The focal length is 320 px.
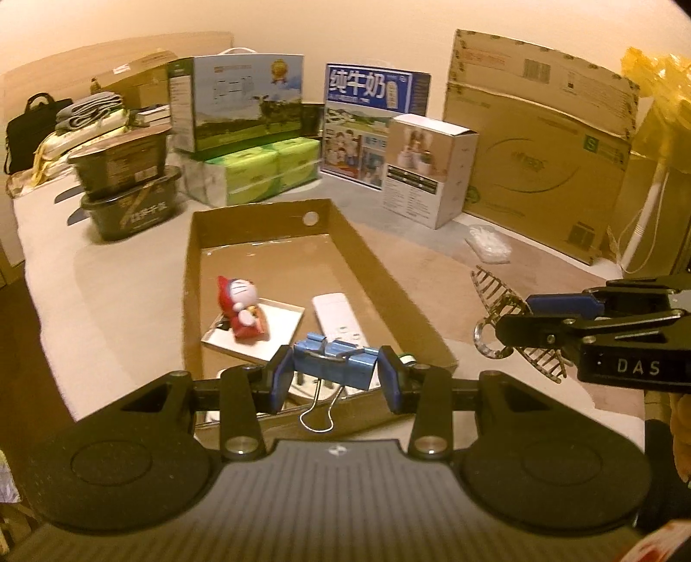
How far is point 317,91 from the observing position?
133.6 centimetres

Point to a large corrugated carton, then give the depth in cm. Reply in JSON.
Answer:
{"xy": [540, 151], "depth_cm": 49.4}

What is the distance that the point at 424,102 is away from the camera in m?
0.607

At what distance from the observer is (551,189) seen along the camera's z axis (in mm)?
512

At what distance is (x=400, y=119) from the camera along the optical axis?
528 millimetres

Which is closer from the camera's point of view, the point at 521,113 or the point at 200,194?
the point at 521,113

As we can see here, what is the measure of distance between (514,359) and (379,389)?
0.683 feet

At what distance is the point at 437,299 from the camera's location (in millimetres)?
412

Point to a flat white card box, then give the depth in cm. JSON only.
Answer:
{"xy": [276, 328], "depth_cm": 34.3}

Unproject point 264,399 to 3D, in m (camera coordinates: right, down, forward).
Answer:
(-0.024, 0.042, 0.100)

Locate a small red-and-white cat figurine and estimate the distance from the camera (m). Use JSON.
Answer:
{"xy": [241, 309], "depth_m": 0.310}

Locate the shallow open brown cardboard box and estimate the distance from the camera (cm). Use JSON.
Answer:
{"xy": [389, 281], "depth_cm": 34.8}

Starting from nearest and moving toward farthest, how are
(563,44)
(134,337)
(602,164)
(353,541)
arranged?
1. (353,541)
2. (134,337)
3. (602,164)
4. (563,44)

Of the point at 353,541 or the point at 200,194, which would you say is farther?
the point at 200,194

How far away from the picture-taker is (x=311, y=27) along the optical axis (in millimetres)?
1226

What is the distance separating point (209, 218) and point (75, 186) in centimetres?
63.5

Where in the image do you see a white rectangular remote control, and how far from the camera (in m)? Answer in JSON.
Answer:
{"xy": [338, 317], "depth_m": 0.344}

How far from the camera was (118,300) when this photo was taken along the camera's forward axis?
0.358m

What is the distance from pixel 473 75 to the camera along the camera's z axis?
19.98 inches

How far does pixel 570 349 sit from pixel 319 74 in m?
1.581

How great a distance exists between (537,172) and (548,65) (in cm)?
21.9

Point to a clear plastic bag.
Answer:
(487, 244)

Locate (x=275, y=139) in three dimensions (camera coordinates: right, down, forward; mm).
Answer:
(-133, -290, 649)
